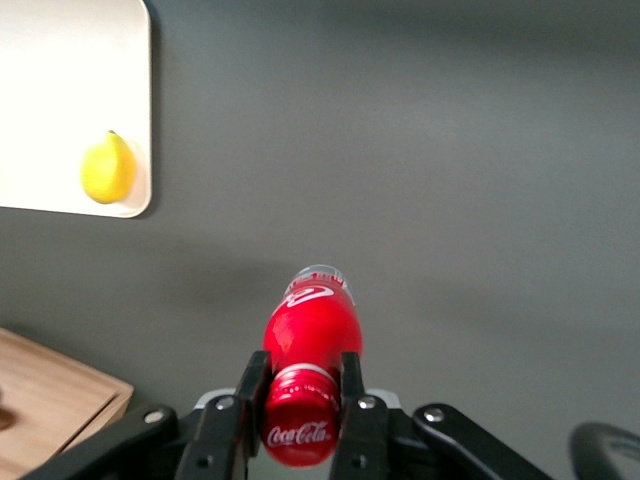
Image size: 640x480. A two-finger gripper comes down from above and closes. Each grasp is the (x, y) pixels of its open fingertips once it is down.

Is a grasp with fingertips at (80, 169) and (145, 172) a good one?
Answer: Yes

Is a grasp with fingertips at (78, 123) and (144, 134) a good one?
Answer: No

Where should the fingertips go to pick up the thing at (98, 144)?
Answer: [[79, 146], [151, 171]]

